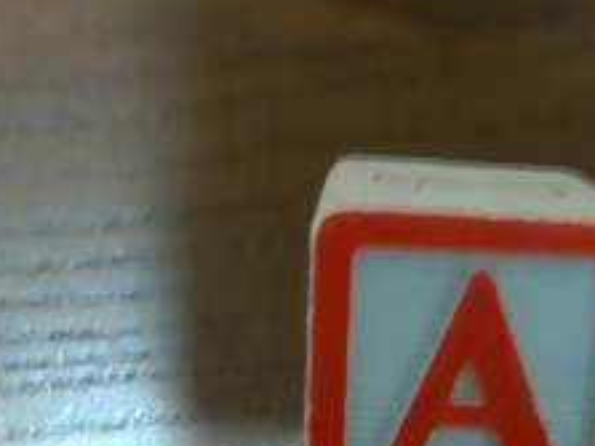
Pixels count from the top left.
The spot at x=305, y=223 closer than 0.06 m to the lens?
No
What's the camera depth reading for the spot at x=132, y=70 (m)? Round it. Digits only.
0.10
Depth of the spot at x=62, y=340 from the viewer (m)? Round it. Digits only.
0.11
